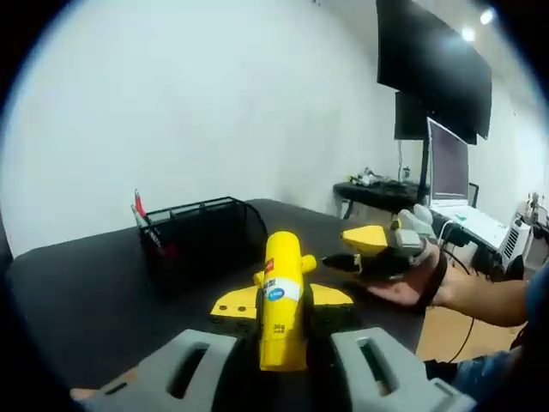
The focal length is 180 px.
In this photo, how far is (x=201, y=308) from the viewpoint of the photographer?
21.1 cm

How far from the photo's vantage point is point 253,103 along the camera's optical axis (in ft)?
2.27

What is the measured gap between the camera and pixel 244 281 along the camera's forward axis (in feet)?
0.93

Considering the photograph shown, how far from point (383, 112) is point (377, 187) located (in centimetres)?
125.8

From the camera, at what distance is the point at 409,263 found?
0.18 metres

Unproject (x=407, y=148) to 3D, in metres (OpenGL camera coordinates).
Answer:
(1.676, 0.739, -1.810)

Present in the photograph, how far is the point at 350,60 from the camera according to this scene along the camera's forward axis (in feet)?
3.76

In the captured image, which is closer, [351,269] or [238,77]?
[351,269]

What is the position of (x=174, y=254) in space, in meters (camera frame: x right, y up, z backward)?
(-0.194, -0.092, -0.294)

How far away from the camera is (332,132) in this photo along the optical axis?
113.5cm

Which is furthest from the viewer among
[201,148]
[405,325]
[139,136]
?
[201,148]

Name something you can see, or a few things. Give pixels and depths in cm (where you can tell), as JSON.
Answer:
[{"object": "yellow glue stick", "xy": [281, 301], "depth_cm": 9.9}, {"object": "black table", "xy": [77, 292]}, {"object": "mesh holder", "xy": [202, 230]}, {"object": "pen", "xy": [139, 209], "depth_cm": 25.6}]

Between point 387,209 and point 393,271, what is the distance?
1.01m

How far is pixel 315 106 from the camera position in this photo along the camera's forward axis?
0.97 meters

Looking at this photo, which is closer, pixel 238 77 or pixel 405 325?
pixel 405 325

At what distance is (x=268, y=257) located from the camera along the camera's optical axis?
136mm

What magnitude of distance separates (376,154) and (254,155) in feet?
5.07

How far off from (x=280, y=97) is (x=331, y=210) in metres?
0.88
